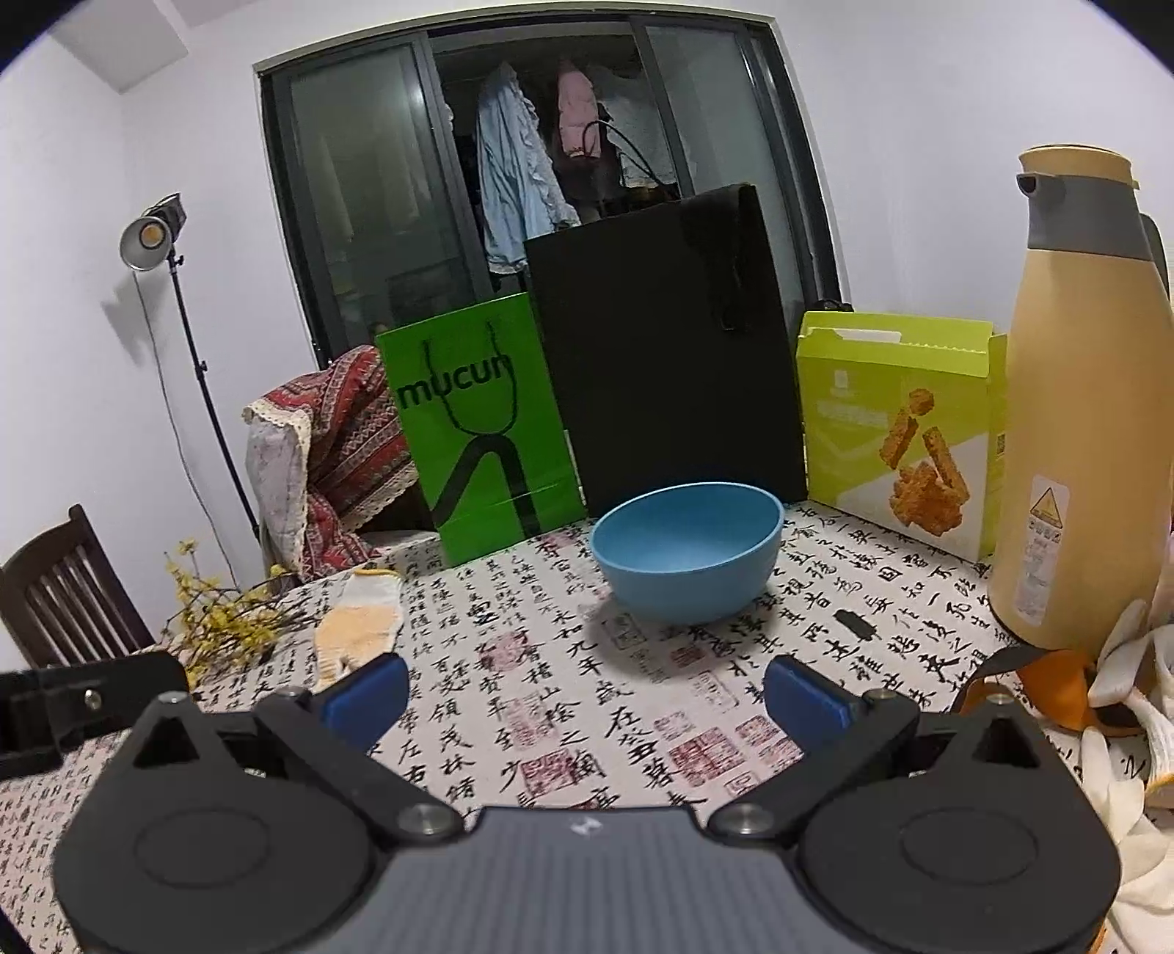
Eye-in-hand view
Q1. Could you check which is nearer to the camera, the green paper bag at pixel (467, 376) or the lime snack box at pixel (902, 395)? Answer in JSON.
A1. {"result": "lime snack box"}

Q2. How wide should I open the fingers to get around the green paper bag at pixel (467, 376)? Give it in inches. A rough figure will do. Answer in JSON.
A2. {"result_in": 7}

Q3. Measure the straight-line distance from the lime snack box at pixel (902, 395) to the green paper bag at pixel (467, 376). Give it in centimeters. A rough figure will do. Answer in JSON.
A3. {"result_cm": 42}

